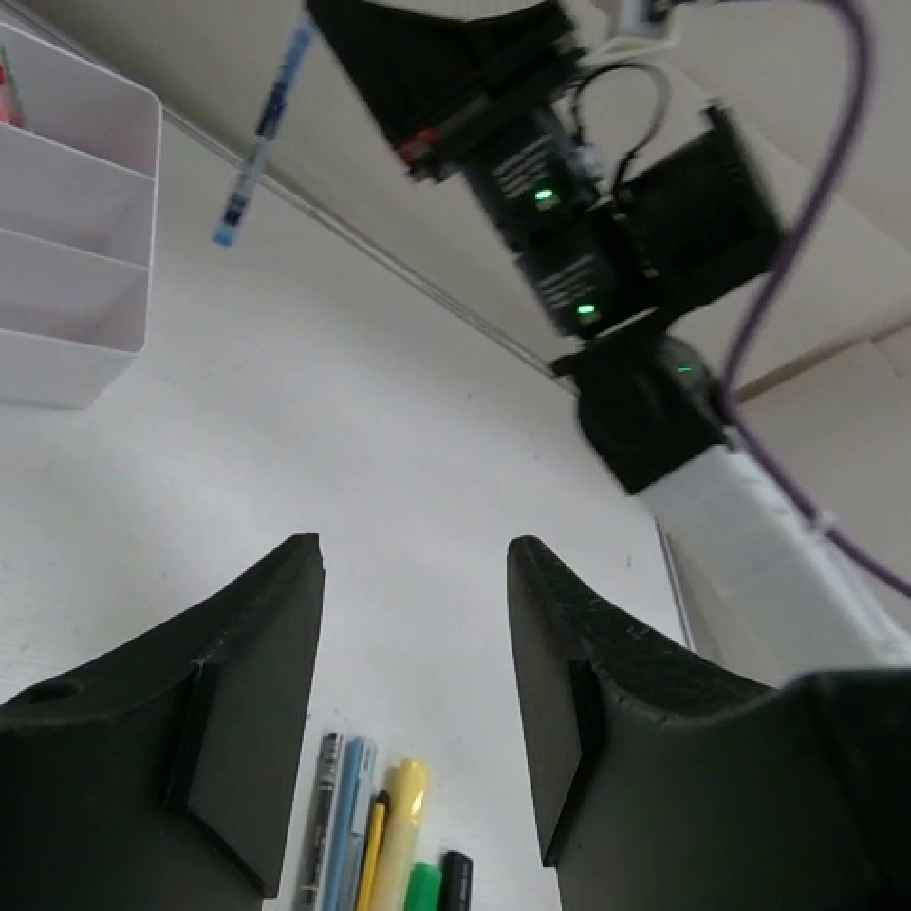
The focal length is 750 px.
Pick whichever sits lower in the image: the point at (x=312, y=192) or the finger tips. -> the finger tips
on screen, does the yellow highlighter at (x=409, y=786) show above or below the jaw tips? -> below
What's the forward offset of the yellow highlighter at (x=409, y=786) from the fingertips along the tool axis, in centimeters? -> 6.8 centimeters
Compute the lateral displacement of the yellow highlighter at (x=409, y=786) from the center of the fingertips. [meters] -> 0.017 meters left
